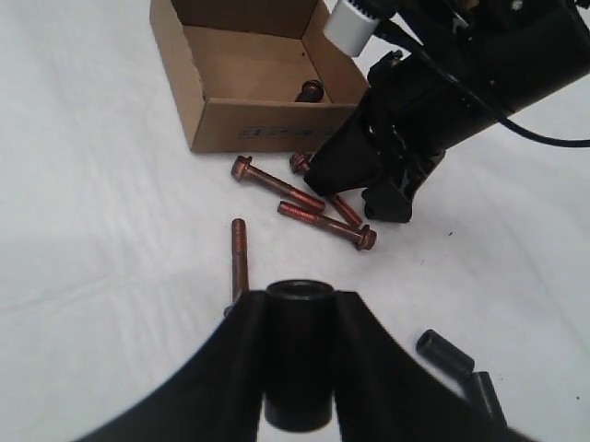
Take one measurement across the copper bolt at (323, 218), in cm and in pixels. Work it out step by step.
Real span ≈ 7.1 cm
Endpoints: (285, 201), (374, 242)
Span in the image = √((374 - 285)² + (242 - 201)²) = 98 px
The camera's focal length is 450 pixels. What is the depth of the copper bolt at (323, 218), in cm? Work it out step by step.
Depth = focal length × real span / span in the image = 450 × 7.1 / 98 = 32.6 cm
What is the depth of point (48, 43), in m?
0.331
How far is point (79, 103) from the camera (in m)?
0.312
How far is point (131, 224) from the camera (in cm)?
27.7
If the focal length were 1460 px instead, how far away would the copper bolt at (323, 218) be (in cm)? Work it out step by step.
Depth = focal length × real span / span in the image = 1460 × 7.1 / 98 = 105.8 cm
